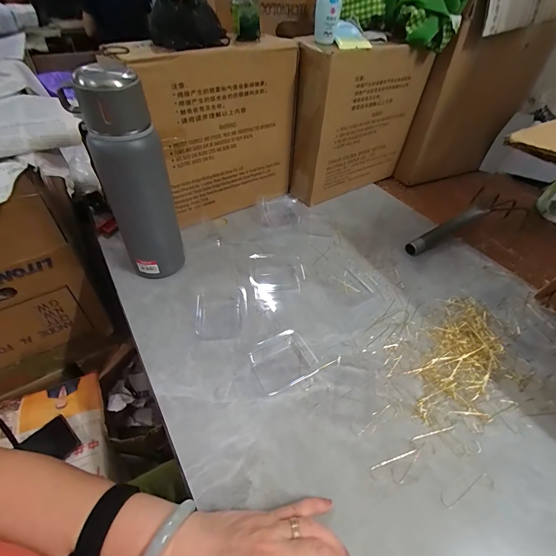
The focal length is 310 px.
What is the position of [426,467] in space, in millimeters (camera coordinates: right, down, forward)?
(157, 201, 328)

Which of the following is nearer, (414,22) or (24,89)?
(414,22)

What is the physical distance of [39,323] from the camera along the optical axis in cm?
62.3

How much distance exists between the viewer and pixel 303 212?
0.632 meters

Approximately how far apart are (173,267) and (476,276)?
520mm

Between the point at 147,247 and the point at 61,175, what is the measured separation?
162mm

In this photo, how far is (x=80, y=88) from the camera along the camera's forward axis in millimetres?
313

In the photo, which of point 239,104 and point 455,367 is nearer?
point 455,367

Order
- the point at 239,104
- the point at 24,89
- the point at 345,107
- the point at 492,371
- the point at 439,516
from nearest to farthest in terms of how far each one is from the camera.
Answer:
the point at 439,516, the point at 492,371, the point at 239,104, the point at 345,107, the point at 24,89

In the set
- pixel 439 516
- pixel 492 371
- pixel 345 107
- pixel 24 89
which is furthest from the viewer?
pixel 24 89

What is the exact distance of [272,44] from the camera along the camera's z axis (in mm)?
515

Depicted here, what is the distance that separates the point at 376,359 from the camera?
0.415 metres

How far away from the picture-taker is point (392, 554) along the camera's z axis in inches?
11.00

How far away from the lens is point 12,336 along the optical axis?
1.988 ft

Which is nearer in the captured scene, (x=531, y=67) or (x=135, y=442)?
(x=135, y=442)

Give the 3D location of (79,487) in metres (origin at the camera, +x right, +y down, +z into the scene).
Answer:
(-0.179, 0.189, 0.279)

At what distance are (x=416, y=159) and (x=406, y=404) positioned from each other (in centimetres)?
59.2

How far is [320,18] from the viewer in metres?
0.491

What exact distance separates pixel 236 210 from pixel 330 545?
540mm

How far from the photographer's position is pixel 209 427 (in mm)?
345

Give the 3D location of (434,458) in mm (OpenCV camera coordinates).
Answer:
(169, 195, 336)

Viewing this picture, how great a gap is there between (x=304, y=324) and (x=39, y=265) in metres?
0.480

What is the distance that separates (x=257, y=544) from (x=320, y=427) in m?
0.132
